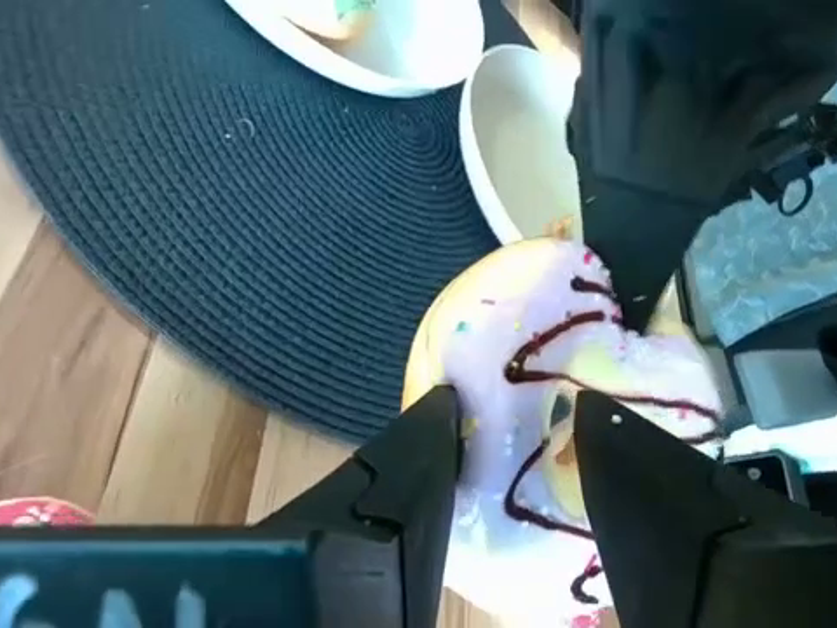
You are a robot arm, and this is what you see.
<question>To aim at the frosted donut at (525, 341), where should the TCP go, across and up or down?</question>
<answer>0.0 cm left and 1.2 cm up</answer>
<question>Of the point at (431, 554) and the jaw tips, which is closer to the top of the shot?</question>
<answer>the jaw tips</answer>
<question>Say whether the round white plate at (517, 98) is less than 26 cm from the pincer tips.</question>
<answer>no</answer>
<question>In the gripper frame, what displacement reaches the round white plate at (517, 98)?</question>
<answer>1.7 cm right, 6.6 cm up and 32.2 cm forward</answer>
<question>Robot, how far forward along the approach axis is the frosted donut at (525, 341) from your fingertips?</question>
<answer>1.1 cm</answer>
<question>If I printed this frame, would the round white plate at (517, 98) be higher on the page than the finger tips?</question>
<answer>yes</answer>
